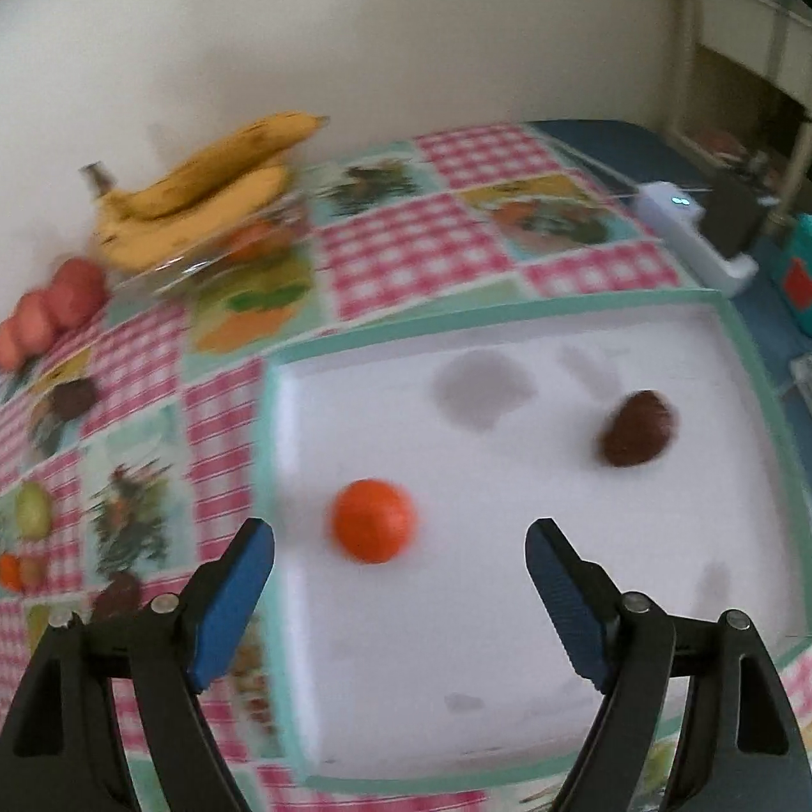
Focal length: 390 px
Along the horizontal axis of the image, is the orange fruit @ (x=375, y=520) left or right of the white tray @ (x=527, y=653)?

left

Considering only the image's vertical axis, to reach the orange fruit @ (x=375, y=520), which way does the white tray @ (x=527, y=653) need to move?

up

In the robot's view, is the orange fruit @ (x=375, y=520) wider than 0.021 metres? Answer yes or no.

yes

